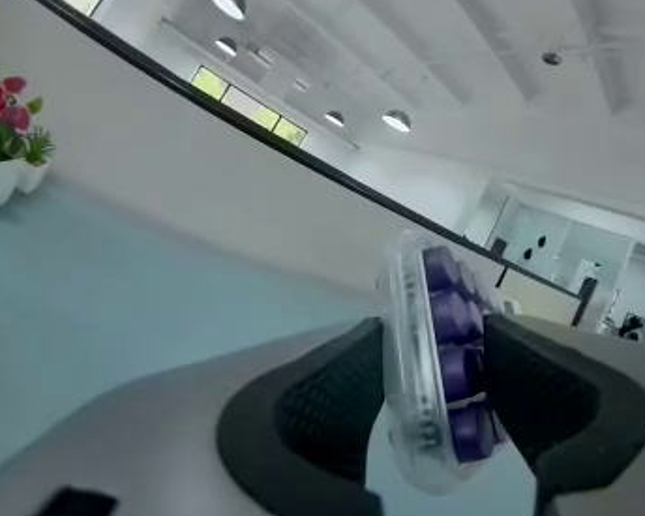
Input: distance from camera to the spot at pixel <492, 154>? Measure in feet. Roughly is fine. Just the number.
Output: 12
Input: Between the spot at pixel <542, 304> and the spot at pixel <400, 60>, how much farther out is the latter? Measure in feet. Roughly is fine. Just the number.
Output: 9
Input: Which of these is closer to the viewer: the spot at pixel <518, 286> or the spot at pixel <486, 222>?
Output: spot at pixel <518, 286>
Input: farther from camera: the spot at pixel <561, 220> or the spot at pixel <404, 212>?
Output: spot at pixel <561, 220>
